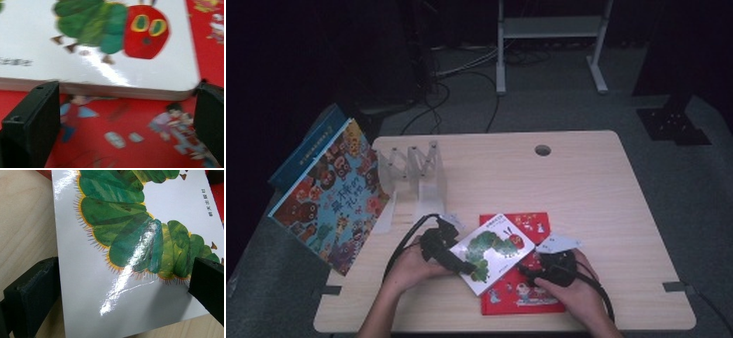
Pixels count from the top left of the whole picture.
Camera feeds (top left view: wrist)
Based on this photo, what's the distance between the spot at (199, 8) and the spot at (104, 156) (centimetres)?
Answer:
12.1
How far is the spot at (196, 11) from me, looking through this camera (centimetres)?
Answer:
15.0
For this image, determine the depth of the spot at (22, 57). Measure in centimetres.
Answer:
9.4
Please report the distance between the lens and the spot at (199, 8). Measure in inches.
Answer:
6.0
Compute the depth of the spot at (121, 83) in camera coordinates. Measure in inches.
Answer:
3.6
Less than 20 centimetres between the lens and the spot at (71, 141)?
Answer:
yes
